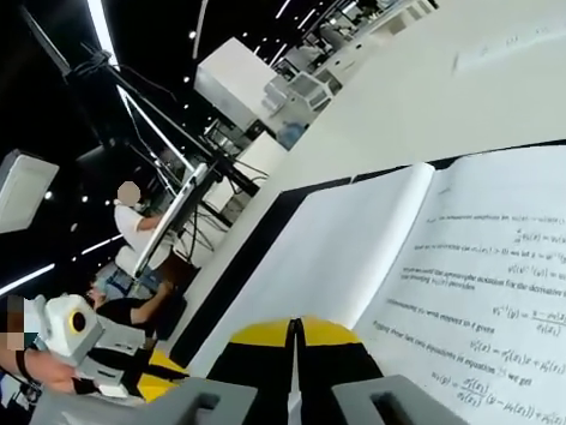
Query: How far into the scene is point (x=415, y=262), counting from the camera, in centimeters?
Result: 10.2cm
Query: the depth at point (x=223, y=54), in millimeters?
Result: 3984mm
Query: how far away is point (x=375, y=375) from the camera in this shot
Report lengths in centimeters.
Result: 6.1cm
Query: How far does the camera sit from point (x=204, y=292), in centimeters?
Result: 38.9cm
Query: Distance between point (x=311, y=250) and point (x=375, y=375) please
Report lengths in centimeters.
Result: 14.4cm
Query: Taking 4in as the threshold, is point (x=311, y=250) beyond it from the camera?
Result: yes
